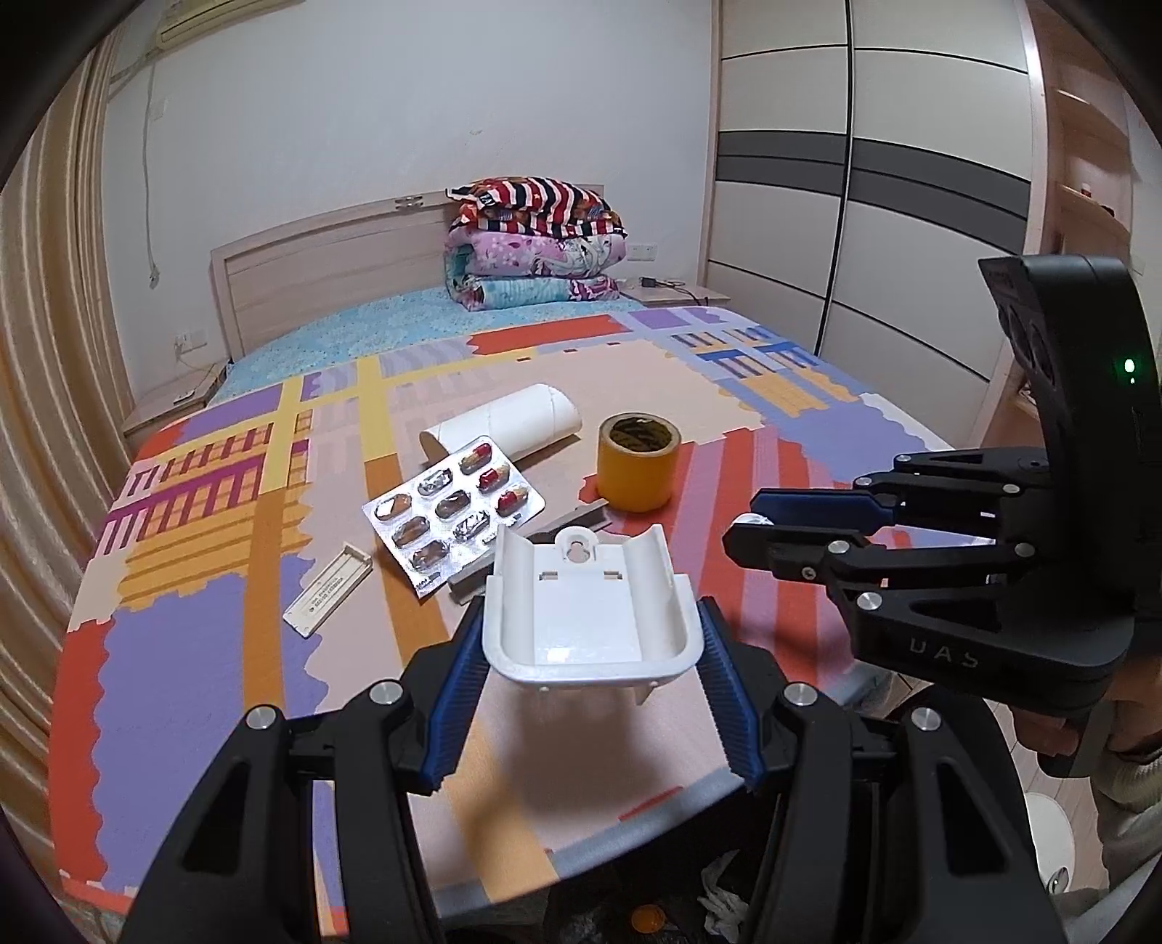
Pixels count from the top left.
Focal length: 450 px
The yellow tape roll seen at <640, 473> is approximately 45 millimeters in width.
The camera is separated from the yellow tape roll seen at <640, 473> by 245 millimeters.
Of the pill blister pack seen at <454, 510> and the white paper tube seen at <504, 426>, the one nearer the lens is the pill blister pack.
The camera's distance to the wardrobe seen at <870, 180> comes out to 1186 millimeters.
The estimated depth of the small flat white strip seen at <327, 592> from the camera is 202 millimeters.
